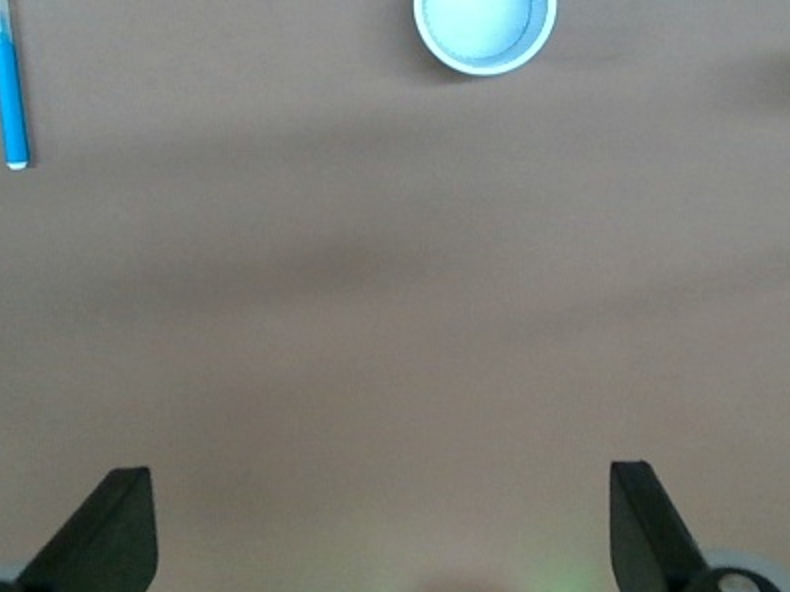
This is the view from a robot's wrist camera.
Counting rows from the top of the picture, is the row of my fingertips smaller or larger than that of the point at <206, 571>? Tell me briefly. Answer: The row number is smaller for the fingertips.
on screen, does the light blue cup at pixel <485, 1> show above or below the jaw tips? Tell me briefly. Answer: The light blue cup at pixel <485, 1> appears above the jaw tips in the picture.
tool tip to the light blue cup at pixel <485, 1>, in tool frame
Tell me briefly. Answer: Head 2.0in to the right, 6.0in up and 16.4in forward.
